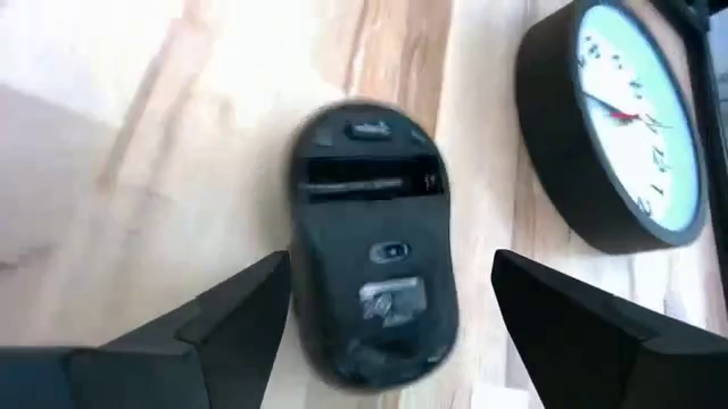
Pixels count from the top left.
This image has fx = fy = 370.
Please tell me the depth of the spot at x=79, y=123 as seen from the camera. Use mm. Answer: 119 mm.
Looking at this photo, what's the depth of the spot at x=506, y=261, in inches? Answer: 3.9 in.
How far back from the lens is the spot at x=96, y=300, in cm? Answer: 11.1 cm.
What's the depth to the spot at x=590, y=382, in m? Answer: 0.069 m.
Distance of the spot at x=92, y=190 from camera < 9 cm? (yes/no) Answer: No.
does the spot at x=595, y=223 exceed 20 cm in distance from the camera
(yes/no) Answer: Yes.
